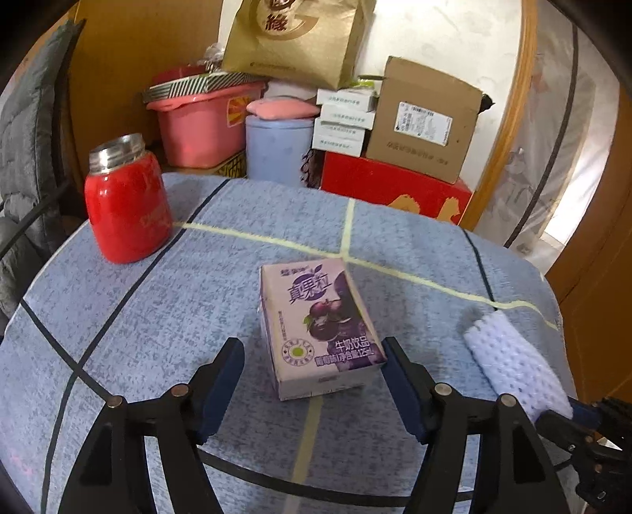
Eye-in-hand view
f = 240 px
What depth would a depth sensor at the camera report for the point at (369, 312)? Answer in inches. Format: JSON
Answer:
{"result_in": 6.6}
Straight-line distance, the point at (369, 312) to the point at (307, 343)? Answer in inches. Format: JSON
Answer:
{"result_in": 2.9}
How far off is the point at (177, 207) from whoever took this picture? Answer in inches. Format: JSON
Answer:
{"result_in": 9.1}
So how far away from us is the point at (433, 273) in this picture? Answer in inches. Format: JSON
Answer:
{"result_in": 8.1}
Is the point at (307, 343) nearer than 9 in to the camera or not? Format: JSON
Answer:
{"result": true}
